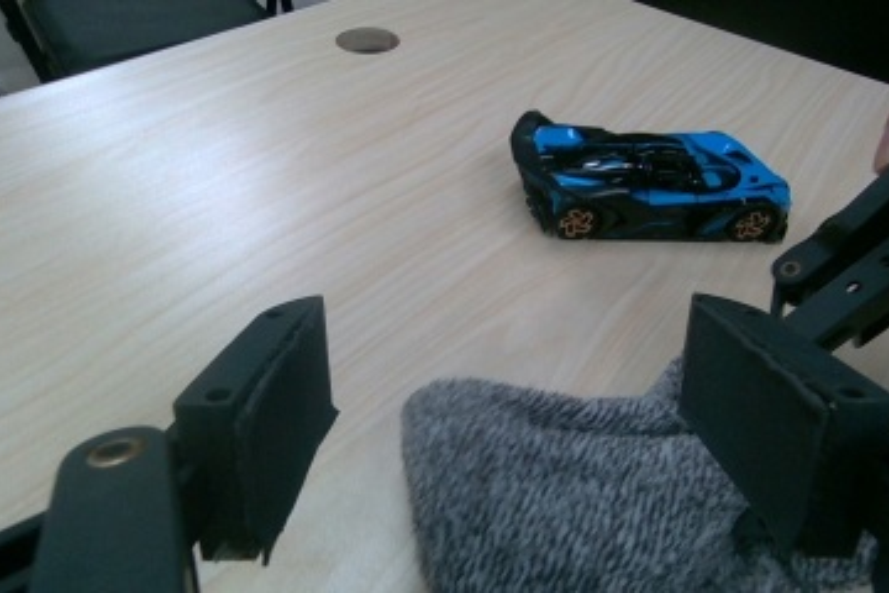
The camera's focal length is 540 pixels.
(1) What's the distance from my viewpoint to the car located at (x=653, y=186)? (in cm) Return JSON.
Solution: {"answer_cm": 26.1}
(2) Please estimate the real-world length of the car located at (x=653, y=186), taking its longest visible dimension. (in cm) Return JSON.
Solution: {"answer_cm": 13.4}
